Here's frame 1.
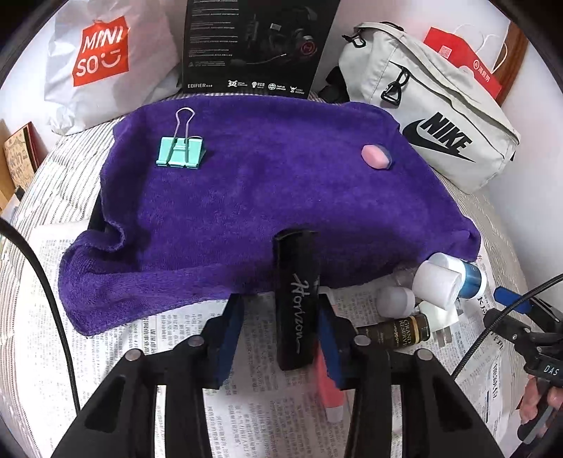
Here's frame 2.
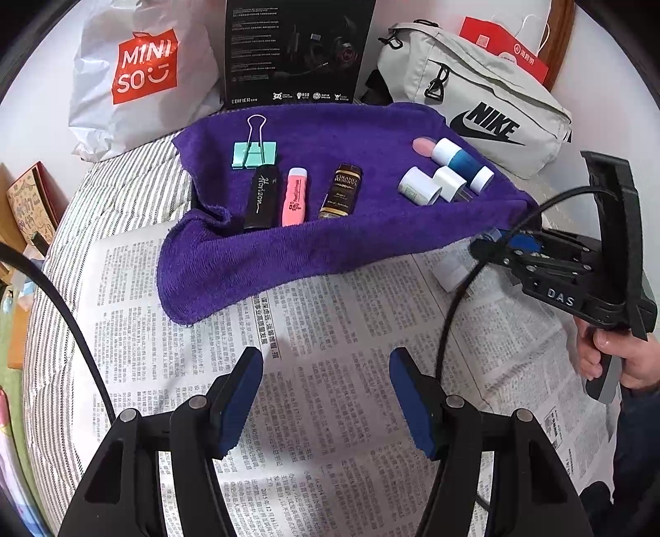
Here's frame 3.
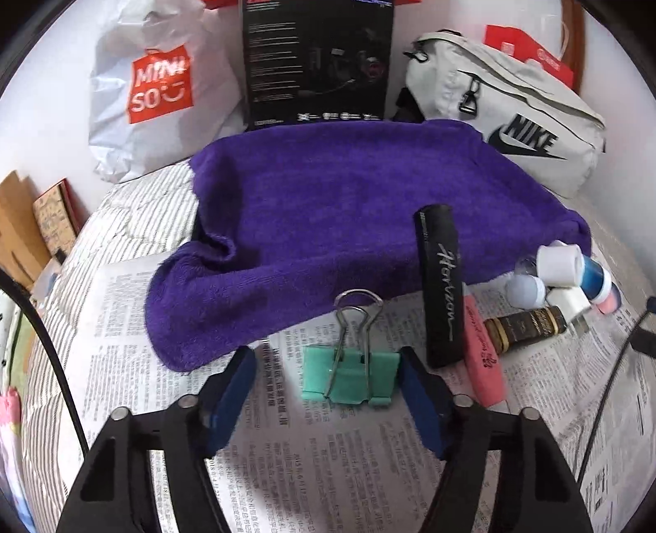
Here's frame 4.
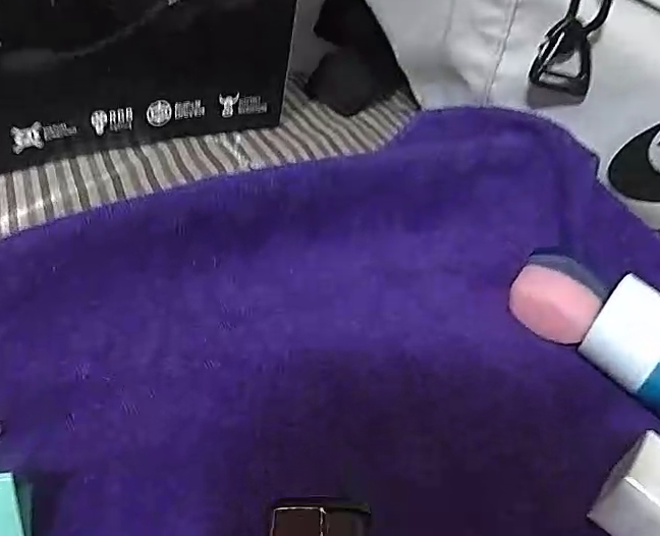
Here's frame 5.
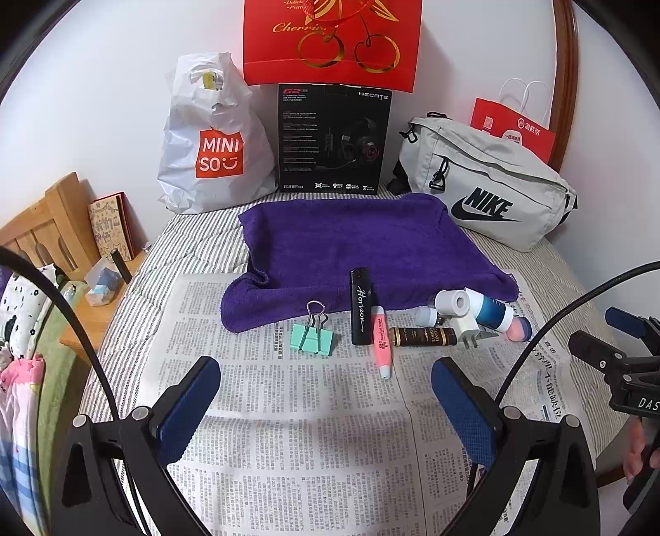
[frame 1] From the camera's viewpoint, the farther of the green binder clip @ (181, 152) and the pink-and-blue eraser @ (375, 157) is the pink-and-blue eraser.
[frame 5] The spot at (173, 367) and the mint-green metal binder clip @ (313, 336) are 15.4 centimetres apart.
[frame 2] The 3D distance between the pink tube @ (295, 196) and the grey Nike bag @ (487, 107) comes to 35.1 centimetres.
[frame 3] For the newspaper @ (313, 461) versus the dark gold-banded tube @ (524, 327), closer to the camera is the newspaper.
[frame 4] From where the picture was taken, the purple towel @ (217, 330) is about 19.8 centimetres away.
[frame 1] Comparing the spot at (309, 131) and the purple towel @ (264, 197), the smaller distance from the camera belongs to the purple towel @ (264, 197).
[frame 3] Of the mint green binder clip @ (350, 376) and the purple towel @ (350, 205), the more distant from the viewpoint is the purple towel.
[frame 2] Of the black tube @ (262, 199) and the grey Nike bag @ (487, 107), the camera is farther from the grey Nike bag.
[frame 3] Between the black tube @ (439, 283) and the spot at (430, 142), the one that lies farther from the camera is the spot at (430, 142).
